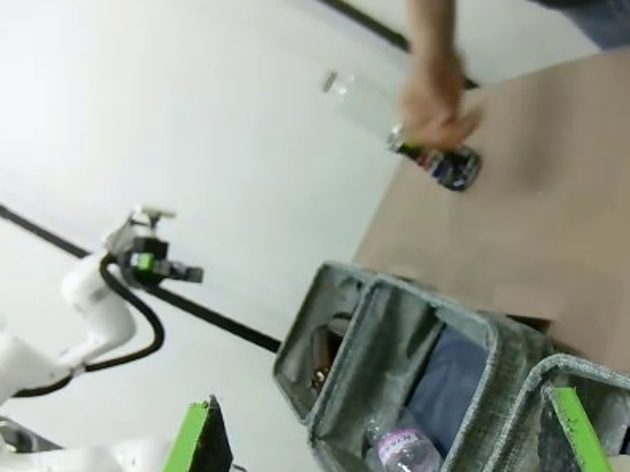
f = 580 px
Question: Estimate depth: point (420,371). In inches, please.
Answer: about 26.1 in

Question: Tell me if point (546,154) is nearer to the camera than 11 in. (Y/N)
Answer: N

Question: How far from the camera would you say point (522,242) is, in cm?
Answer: about 60.8 cm

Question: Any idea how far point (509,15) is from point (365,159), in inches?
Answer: about 24.9 in

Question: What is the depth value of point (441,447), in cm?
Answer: about 55.6 cm

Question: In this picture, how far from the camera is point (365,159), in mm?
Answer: about 1780 mm

